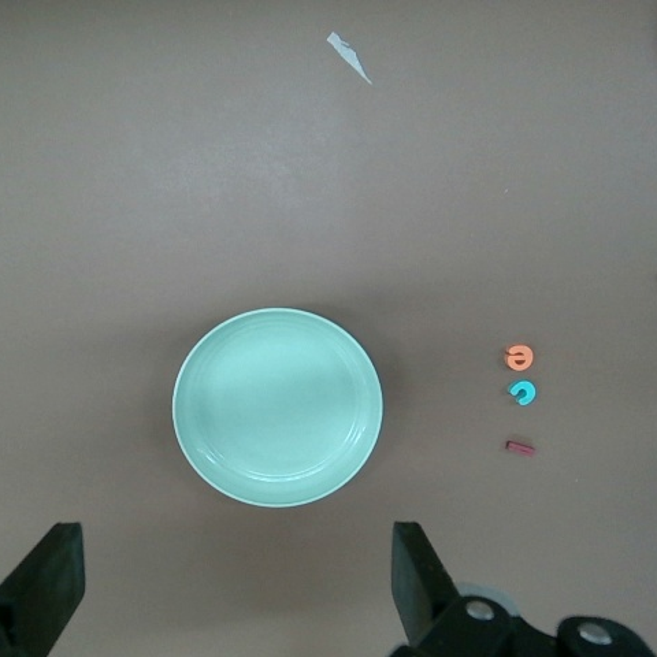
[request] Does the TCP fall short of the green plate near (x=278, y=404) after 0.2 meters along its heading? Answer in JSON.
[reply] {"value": true}
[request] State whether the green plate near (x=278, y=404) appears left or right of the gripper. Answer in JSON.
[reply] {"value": "right"}
